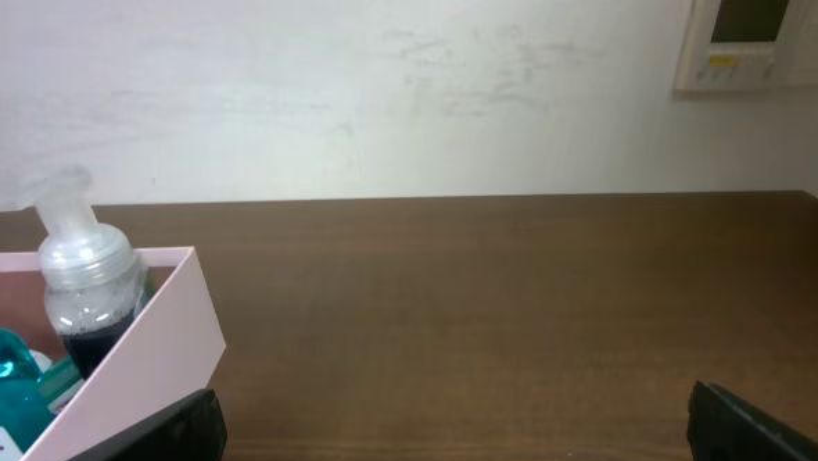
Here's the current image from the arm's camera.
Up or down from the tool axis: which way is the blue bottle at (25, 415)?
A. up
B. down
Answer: B
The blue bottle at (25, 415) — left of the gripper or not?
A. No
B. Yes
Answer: B
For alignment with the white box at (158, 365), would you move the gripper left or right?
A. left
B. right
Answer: A
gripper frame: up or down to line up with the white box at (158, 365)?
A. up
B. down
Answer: B
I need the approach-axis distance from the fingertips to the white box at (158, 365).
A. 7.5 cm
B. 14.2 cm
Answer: B
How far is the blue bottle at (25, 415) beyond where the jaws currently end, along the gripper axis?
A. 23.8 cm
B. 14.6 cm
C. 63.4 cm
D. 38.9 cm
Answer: B
